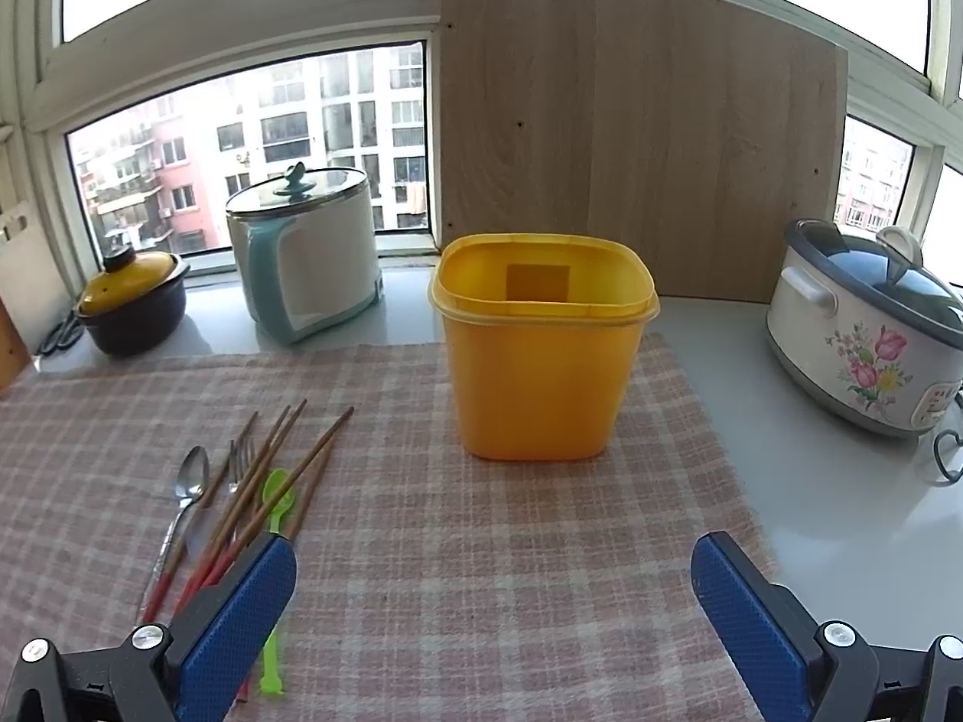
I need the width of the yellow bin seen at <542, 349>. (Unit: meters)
0.120 m
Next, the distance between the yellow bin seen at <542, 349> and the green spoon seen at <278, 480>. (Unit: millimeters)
219 mm
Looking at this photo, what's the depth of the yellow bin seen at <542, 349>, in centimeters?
27.7 cm
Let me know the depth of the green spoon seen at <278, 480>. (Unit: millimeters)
328 mm
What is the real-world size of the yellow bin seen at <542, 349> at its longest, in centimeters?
17.3 cm
